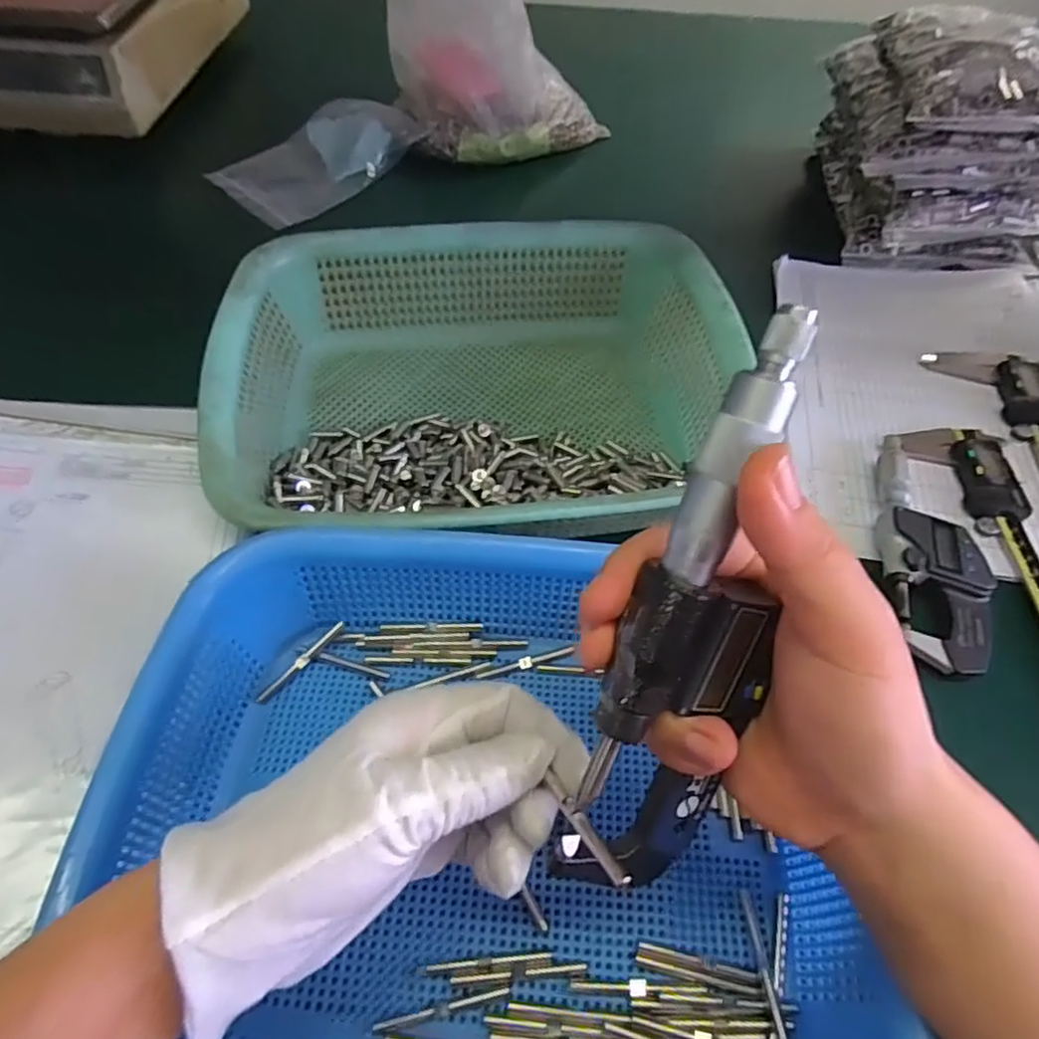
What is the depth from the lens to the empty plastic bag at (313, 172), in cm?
62.9
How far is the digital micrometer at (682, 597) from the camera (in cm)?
18.5
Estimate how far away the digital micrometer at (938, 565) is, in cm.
38.5
